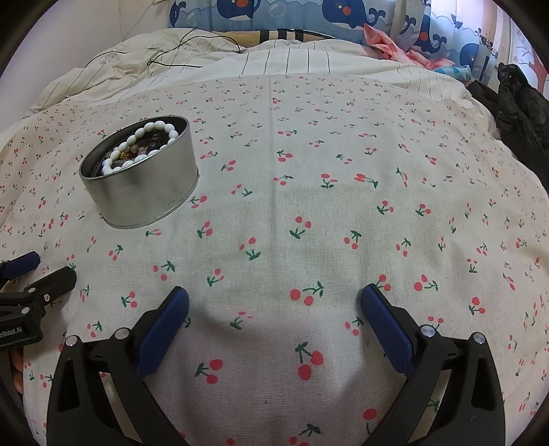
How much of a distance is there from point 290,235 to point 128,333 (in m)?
0.094

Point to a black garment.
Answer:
[518, 103]

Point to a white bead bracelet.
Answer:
(137, 143)

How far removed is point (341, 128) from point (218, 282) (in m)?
0.187

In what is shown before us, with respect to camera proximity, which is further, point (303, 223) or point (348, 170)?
point (348, 170)

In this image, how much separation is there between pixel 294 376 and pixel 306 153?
0.502 ft

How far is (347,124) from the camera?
0.662ft

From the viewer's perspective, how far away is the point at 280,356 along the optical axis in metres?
0.082

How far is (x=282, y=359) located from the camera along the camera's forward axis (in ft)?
0.266

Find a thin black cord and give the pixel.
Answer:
[179,46]

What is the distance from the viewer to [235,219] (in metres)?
0.125

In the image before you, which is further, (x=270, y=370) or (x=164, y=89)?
(x=164, y=89)

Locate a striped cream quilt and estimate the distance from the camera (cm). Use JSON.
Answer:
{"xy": [274, 58], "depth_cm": 42.2}

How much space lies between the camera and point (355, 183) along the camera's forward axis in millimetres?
136

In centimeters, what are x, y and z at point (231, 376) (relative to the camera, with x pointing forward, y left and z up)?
(7.6, 2.0, -6.5)

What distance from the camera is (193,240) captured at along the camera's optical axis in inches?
4.63

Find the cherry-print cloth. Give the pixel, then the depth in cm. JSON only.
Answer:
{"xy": [308, 206], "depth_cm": 12.7}

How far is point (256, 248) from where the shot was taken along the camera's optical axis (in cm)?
11.4

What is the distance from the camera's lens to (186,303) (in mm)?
94

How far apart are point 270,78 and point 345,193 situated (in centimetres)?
31.2

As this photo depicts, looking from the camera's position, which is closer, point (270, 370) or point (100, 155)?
point (270, 370)

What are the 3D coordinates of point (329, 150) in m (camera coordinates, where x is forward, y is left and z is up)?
(0.164, -0.046, 0.067)
